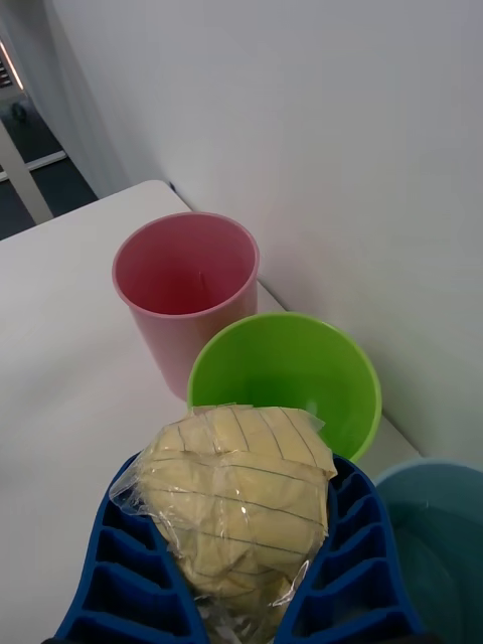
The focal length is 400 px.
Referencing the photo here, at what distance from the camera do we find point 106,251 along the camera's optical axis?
30.80 inches

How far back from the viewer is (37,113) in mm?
2901

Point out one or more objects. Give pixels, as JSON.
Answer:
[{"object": "trash", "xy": [237, 492]}]

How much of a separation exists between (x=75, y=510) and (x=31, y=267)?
1.583 ft

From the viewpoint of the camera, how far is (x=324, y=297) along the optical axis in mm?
557

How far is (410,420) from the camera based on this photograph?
0.511m

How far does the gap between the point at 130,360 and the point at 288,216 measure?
326 millimetres

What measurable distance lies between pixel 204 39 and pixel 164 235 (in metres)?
0.267

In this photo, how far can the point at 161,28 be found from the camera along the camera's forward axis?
601mm

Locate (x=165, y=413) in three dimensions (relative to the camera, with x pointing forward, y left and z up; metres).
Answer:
(0.571, 0.104, -0.127)

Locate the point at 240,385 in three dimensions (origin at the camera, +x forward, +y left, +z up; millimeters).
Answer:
(457, -4, -70)

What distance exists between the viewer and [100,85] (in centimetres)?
105.1

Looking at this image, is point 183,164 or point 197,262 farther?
point 183,164

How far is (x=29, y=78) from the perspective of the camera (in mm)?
2259

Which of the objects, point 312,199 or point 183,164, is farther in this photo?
point 183,164

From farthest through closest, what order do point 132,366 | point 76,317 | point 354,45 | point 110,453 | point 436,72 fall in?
point 76,317 → point 132,366 → point 110,453 → point 354,45 → point 436,72

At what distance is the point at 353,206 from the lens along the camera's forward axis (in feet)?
1.376

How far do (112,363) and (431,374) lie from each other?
1.491 ft
